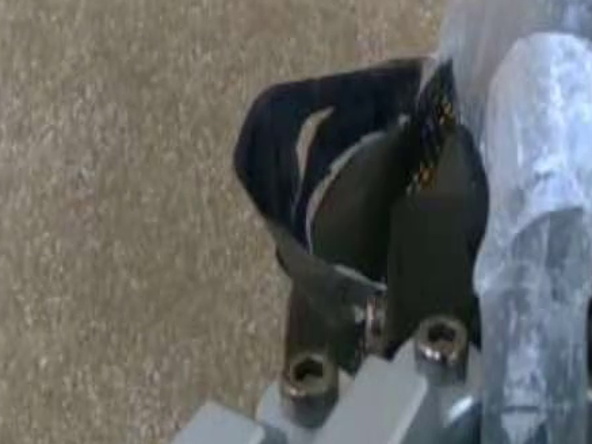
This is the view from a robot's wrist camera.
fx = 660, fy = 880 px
(1) Is the surface at [577, 248] in excess of 7 centimetres from the lens? (Y/N)
Solution: Y
(2) what depth is the surface at [144, 80] at
Give it in centimetres. Leave out the unit.
Solution: 39.5
(3) Estimate the distance between the camera and the surface at [130, 295]. Give it in centimetres. Leave out the unit.
Solution: 36.7
(4) Next: the surface at [405, 418] or the surface at [271, 2], which is closer to the camera?
Solution: surface at [405, 418]
(5) Work out how far the surface at [577, 248] is from the surface at [235, 353]. Give it in centimetres. Leave out the unit.
Solution: 28.7
